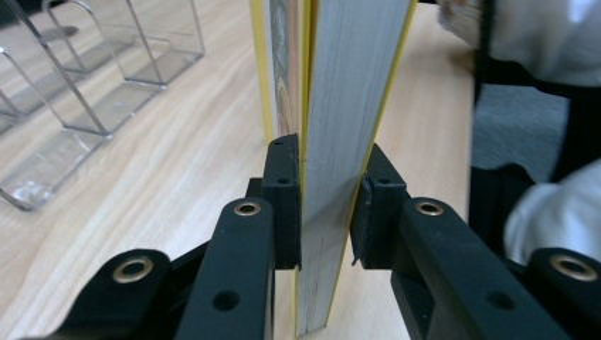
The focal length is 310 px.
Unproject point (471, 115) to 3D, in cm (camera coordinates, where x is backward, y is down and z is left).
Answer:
(-27.5, -4.9, -15.3)

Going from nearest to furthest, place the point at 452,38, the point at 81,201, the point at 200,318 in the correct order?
the point at 200,318 < the point at 81,201 < the point at 452,38

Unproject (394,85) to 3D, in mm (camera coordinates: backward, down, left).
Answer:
(-307, -85, -94)

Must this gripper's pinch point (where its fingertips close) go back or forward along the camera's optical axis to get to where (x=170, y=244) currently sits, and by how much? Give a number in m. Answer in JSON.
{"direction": "forward", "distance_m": 0.084}

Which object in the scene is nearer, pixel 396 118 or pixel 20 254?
pixel 20 254

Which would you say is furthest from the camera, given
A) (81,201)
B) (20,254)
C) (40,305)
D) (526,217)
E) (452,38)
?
(452,38)

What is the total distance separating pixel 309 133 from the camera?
7.2 cm

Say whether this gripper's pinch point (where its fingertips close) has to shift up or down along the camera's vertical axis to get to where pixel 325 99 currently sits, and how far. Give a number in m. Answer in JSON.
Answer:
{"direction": "up", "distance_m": 0.017}

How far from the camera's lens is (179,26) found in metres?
0.41

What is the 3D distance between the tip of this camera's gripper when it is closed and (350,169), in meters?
0.03

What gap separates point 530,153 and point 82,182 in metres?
1.29

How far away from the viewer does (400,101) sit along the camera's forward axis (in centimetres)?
29.0

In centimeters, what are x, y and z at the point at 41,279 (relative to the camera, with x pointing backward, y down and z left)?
(-18.2, 6.5, 15.4)

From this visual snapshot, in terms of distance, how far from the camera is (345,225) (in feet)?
0.32

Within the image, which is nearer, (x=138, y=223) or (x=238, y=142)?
(x=138, y=223)

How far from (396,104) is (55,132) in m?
0.31

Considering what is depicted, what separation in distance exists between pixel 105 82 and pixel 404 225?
1.162 feet

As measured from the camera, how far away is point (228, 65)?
342 mm

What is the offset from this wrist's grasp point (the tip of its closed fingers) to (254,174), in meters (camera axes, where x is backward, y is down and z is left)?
(-0.121, 0.002, 0.045)

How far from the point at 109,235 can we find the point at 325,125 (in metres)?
0.19

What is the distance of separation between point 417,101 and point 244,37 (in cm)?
23.0

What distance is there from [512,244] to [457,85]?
15.6cm

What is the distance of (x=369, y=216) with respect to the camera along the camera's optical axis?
83 mm

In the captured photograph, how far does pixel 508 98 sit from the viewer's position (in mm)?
1291

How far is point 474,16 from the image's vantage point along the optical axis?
279 millimetres

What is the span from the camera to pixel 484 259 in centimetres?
5.9

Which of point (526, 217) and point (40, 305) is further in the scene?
point (526, 217)
